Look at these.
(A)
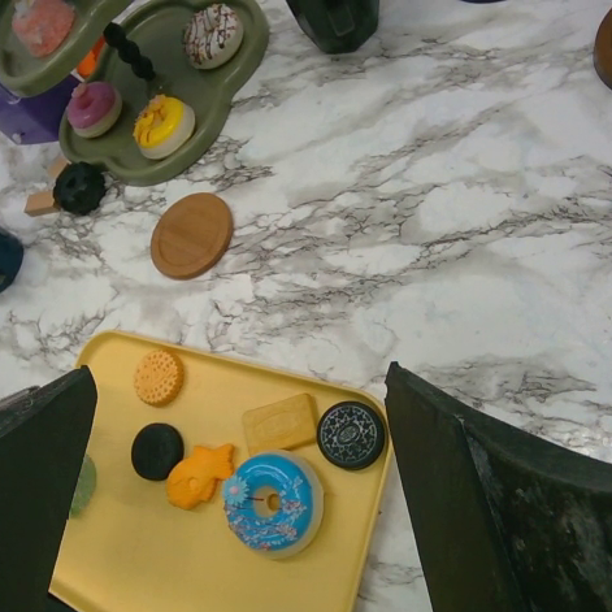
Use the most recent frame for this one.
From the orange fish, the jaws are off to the right as seen in the photo.
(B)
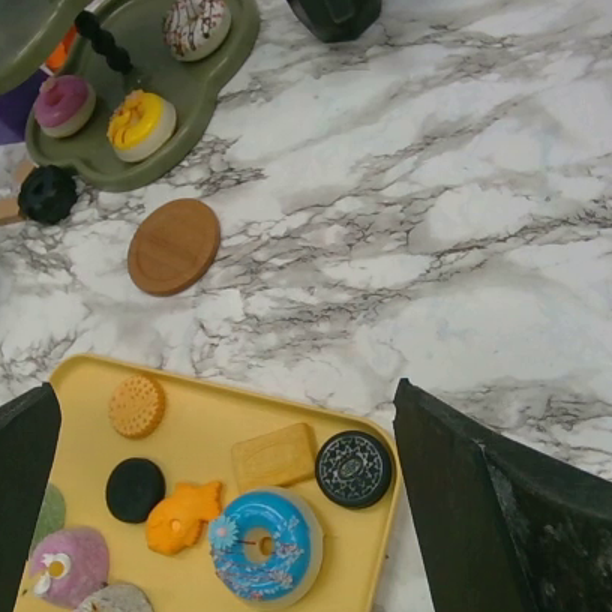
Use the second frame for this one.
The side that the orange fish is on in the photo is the left.
